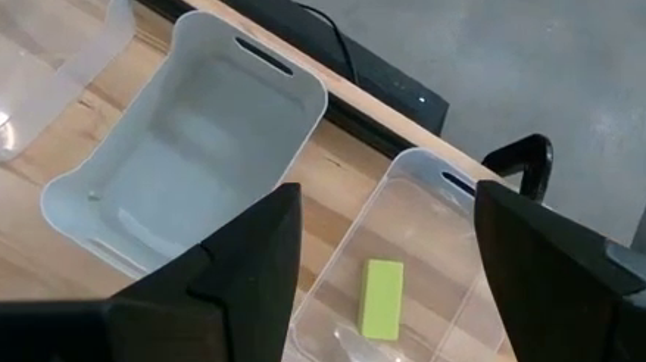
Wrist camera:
need width of the yellow-green block at [384, 272]
[centimeters] Answer in JSON.
Answer:
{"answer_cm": 3.3}
Okay, and how long is the yellow-green block at [384, 272], in centimeters? Answer in JSON.
Answer:
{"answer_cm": 6.0}
How much distance separates the camera from the yellow-green block at [384, 272], in centimeters? Answer in JSON.
Answer:
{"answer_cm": 39.3}
